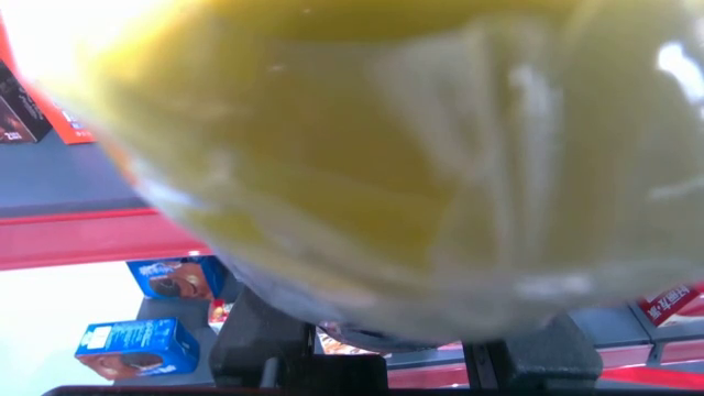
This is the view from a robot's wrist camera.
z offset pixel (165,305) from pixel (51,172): 30.7 cm
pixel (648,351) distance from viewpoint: 56.2 cm
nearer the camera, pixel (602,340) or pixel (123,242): pixel (123,242)
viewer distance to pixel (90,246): 28.2 cm
